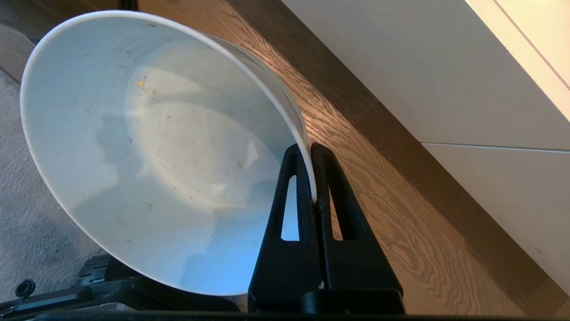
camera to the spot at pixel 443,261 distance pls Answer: Roughly 725 mm from the viewpoint.
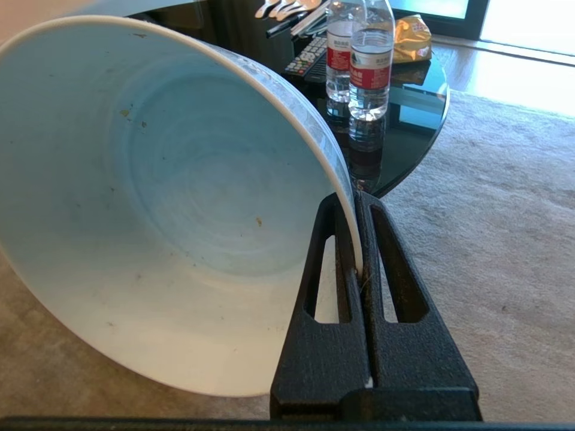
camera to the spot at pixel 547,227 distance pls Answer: Roughly 995 mm from the viewpoint.
